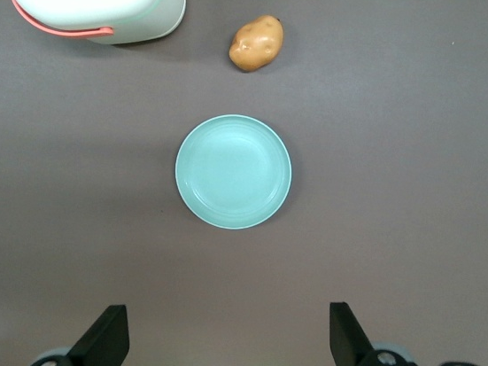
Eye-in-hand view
- the potato vs the pale green plate nearer: potato
- the rice cooker z distance from camera (inches): 16
- the potato grasp width (inches): 3
- true width of the pale green plate (inches): 8
